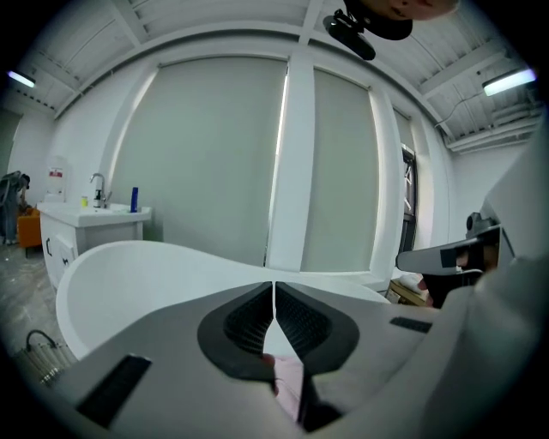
Input: What's the depth of the spot at (319, 184) in this frame?
Output: 94.4 centimeters
Input: Is the spot at (330, 183) less than 200 centimeters out from the lens?
Output: Yes
Input: Quick check: how far is the spot at (319, 184) from the spot at (270, 228)?
Output: 50.9 centimeters
